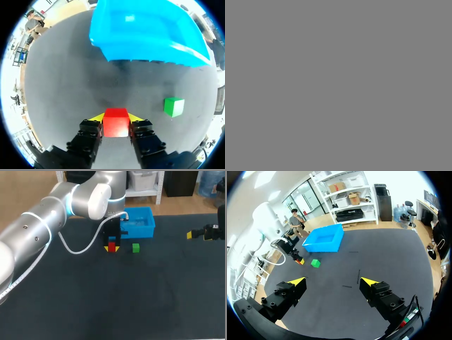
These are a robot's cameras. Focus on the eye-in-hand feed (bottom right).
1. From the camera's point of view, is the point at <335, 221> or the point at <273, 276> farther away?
The point at <335, 221> is the farther one.
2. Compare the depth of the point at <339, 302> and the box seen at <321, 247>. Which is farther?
The box seen at <321, 247> is further.
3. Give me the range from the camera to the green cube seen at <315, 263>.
About 35 cm from the camera.
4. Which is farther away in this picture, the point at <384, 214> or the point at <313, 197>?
That would be the point at <313, 197>.
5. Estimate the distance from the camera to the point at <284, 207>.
I'd say 323 cm.
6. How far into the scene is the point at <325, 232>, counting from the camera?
It's roughly 50 cm from the lens.
